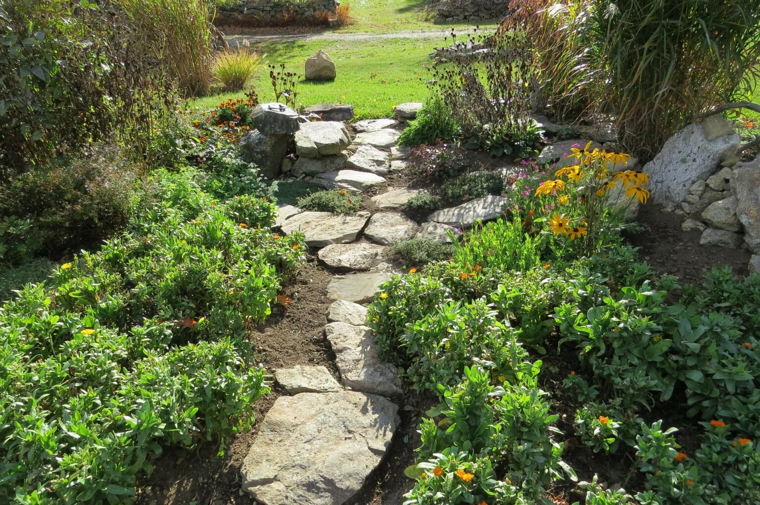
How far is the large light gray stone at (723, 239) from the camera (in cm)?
348.4
